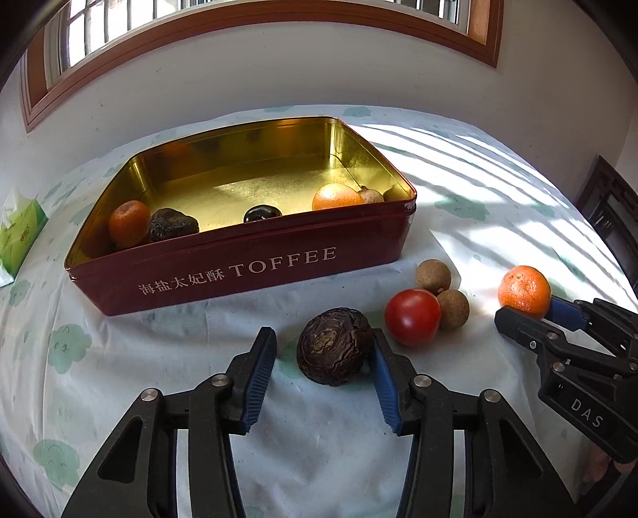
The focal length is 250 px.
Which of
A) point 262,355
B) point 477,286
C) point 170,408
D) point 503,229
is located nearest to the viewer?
point 170,408

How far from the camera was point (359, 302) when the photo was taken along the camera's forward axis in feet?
0.475

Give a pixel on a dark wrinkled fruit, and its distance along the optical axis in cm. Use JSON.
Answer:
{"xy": [334, 346], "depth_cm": 10.1}

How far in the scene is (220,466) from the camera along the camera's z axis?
1.63 inches

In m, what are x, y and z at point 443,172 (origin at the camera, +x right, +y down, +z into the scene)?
(0.155, -0.123, 0.266)

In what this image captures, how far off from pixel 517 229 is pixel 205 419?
30.4 centimetres

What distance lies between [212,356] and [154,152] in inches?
9.06

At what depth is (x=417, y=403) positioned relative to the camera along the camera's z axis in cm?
6.8

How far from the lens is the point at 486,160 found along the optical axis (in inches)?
12.88

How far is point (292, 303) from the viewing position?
0.143 m

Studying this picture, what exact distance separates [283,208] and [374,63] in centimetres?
57.1

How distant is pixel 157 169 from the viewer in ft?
0.714

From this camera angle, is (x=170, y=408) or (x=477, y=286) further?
(x=477, y=286)

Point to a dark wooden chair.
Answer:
(614, 215)

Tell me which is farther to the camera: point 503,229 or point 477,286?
point 503,229

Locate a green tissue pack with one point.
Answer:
(18, 235)

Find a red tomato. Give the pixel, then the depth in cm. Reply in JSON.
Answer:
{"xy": [413, 317], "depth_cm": 11.1}

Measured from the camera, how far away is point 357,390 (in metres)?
0.111

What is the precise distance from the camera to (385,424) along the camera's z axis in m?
0.099

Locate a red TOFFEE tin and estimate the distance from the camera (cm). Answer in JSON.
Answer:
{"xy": [247, 275], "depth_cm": 13.6}

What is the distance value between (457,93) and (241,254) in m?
0.820

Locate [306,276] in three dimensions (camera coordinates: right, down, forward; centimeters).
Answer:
(-0.9, 0.4, 15.1)
